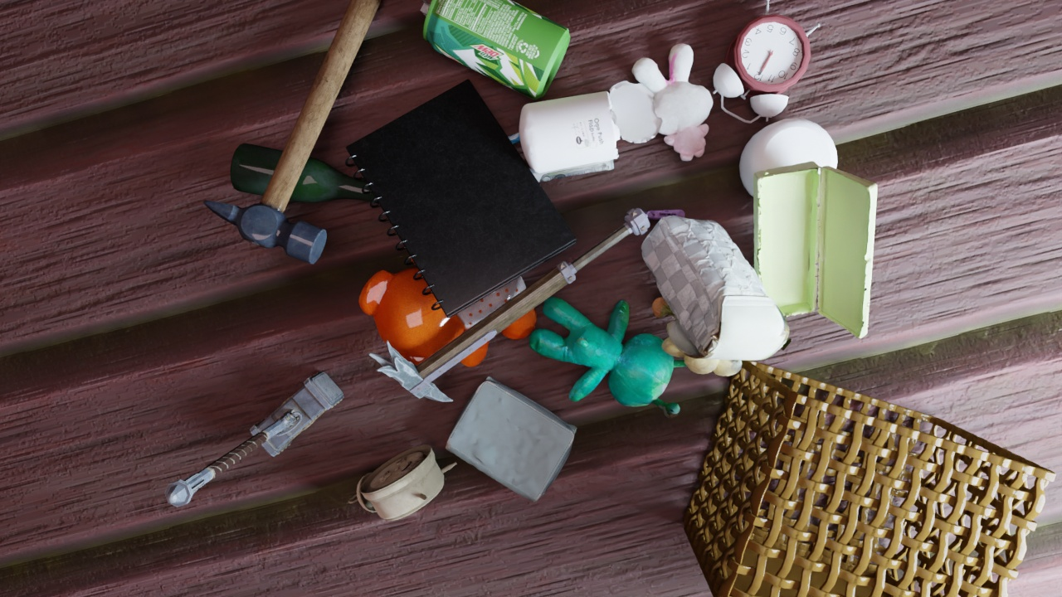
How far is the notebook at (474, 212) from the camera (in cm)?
83.3
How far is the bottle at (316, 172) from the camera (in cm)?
86.9
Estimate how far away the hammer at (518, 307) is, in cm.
81.6
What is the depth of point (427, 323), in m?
0.816
